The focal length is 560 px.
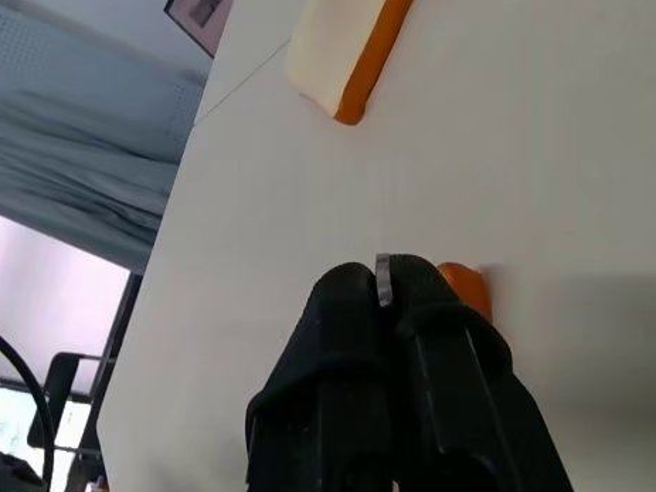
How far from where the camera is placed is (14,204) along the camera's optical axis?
52.71 inches

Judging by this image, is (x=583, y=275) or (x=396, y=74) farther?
(x=396, y=74)

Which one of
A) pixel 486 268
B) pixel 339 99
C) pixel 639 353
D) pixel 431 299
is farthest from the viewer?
pixel 339 99

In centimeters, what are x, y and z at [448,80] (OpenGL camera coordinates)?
(4.3, 5.9, -19.9)

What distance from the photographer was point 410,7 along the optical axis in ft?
0.800

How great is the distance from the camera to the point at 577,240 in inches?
5.09

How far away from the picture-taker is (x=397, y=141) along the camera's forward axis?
0.220m

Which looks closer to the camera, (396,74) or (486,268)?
(486,268)

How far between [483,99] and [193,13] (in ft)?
3.487

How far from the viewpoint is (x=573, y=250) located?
5.10 inches

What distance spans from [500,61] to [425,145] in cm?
3.9

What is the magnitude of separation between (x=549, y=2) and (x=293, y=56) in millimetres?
199

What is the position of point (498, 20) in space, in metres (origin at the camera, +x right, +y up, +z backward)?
(0.056, 0.074, -0.183)

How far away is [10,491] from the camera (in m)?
0.196

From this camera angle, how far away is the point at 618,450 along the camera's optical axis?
0.106 meters

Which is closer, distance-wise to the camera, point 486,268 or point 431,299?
point 431,299

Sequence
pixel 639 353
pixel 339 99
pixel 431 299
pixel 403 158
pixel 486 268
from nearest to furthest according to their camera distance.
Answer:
1. pixel 431 299
2. pixel 639 353
3. pixel 486 268
4. pixel 403 158
5. pixel 339 99

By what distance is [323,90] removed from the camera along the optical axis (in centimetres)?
27.4

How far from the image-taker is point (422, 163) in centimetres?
19.8

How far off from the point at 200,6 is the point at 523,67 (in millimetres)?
1034

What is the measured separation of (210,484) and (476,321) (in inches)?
9.96

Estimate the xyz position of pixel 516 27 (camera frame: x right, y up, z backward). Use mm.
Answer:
(59, 68, -173)

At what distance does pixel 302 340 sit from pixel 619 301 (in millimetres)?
77
